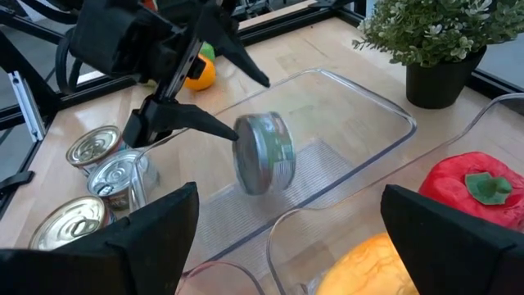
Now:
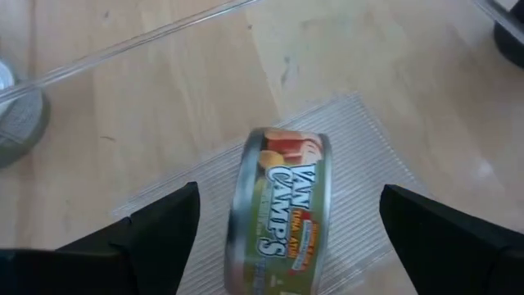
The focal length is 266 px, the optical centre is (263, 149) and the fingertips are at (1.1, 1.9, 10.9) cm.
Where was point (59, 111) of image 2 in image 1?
[163, 176]
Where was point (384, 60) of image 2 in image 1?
[338, 121]
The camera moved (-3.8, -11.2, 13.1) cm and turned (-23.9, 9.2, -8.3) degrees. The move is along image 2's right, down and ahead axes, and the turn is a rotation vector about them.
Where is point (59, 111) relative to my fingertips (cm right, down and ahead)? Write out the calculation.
Same point in image 1: (163, 176)
Lens distortion: small
Without the rotation = (163, 176) rotated by (23.9, -9.2, 8.3) degrees = (108, 39)
Shift in y = 39 − 111 = -72 px
Pixels from centre = 39 − 149 = -110 px
Depth = (focal length × move down − pixels from centre × move ahead) ÷ shift = (266 × (-11.2) − (-110) × 13.1) ÷ (-72) = (-2979.2 − (-1441)) ÷ (-72) = -1538.2 ÷ (-72) = 21.4 cm
Right of the camera ≈ -16.6 cm
Down from the camera ≈ -3.1 cm
From the fingertips = (right, down, depth) − fingertips = (-16.6, -3.1, 21.4) − (1.1, 1.9, 10.9) = (-17.7, -5.0, 10.5) cm
Between the fingers? no
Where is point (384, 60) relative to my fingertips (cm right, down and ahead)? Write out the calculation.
Same point in image 1: (338, 121)
Lens distortion: small
Without the rotation = (338, 121) rotated by (23.9, -9.2, 8.3) degrees = (312, 10)
Shift in x = 312 − 384 = -72 px
Pixels from centre = 312 − 263 = 49 px
Depth = (focal length × move right − pixels from centre × move ahead) ÷ shift = (266 × (-3.8) − 49 × 13.1) ÷ (-72) = (-1010.8 − 641.9) ÷ (-72) = -1652.7 ÷ (-72) = 23.0 cm
Right of the camera = (x − centre x) × depth ÷ focal length = (384 − 263) × 23.0 ÷ 266 = 10.5 cm
Down from the camera = (y − centre y) × depth ÷ focal length = (60 − 149) × 23.0 ÷ 266 = -7.7 cm
From the fingertips = (right, down, depth) − fingertips = (10.5, -7.7, 23.0) − (1.1, 1.9, 10.9) = (9.4, -9.6, 12.1) cm
Between the fingers? no
